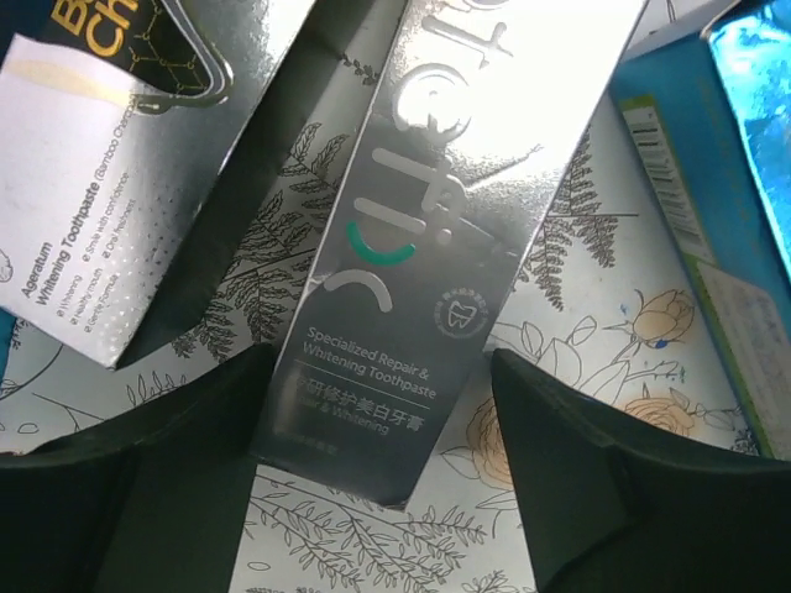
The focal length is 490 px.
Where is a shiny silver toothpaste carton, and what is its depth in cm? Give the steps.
Location: (492, 85)
Endpoints: (345, 181), (521, 263)
Apparent size = √((521 - 345)² + (263 - 181)²) = 194 px
Actual size ≈ 4.1 cm
Distance = focal length × actual size / apparent size = 490 × 4.1 / 194 = 10.4 cm
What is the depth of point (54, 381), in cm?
15.4
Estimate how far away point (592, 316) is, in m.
0.148
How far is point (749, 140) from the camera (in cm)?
8.8
